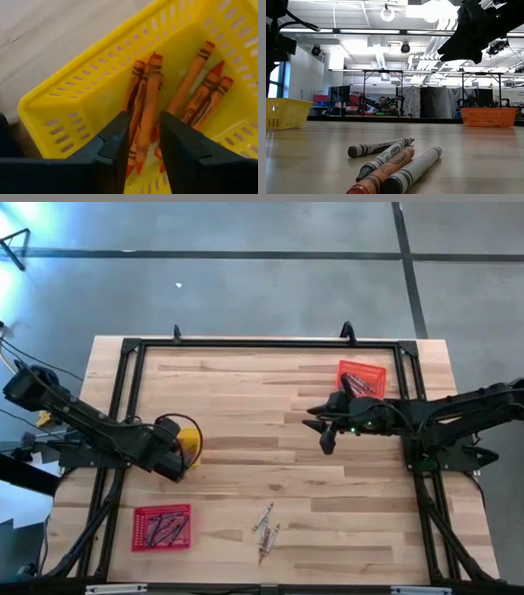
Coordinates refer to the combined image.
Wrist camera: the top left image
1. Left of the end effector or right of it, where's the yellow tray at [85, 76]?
left
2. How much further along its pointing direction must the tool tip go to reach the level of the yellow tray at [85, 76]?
about 3.5 centimetres
